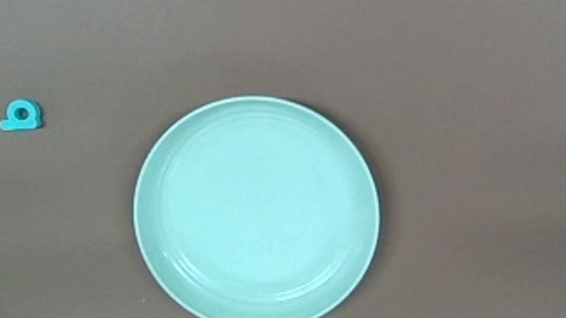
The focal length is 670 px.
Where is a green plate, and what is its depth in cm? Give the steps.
Pixel: (256, 212)
Edges: (171, 127), (342, 299)
Span in the image = sqrt((342 - 171)^2 + (299 - 127)^2) = 243 px
Actual span: about 19.9 cm
Distance = focal length * actual span / span in the image = 670 * 19.9 / 243 = 54.9 cm
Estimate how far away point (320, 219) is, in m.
0.56
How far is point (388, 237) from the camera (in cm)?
57.1
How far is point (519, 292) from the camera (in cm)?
57.7
